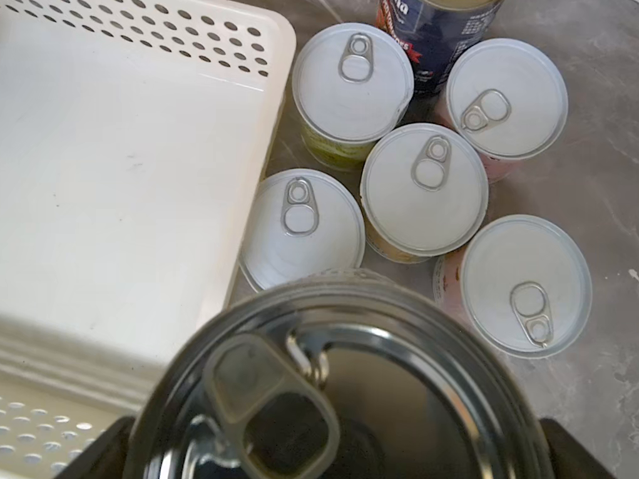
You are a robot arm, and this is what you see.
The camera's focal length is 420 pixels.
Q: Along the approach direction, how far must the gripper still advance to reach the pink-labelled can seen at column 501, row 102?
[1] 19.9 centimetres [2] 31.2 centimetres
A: [1] 19.9 centimetres
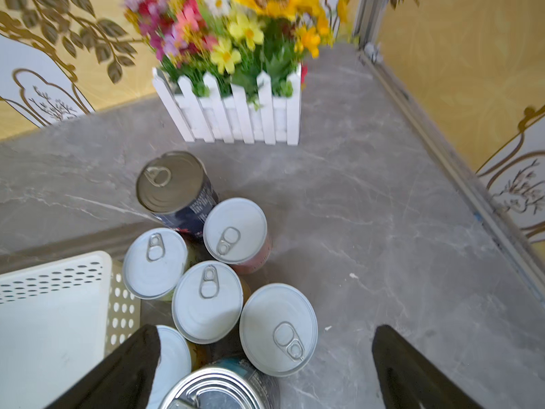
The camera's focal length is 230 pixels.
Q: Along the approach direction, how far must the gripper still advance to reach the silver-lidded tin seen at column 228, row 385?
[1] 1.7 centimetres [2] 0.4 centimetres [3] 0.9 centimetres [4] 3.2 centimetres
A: [4] 3.2 centimetres
